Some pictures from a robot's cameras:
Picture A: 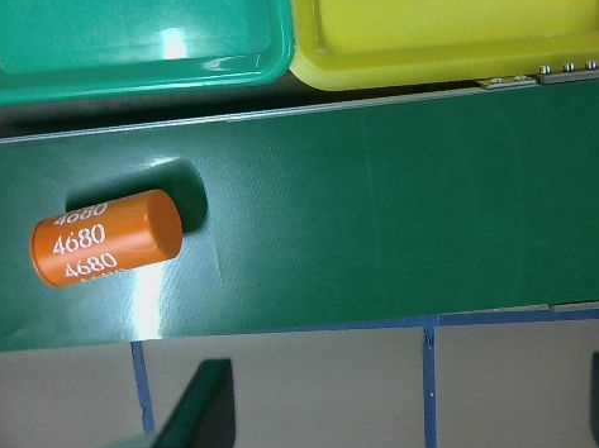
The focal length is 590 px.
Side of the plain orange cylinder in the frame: left.
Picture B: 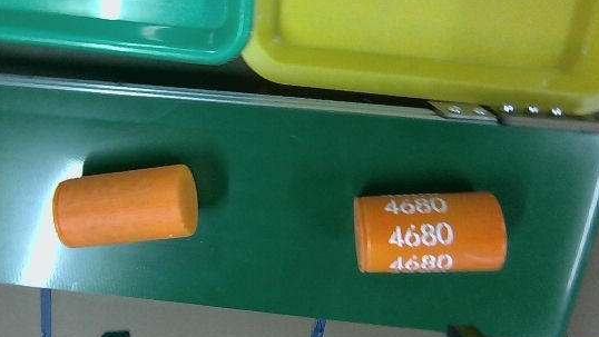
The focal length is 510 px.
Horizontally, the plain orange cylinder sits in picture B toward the left.
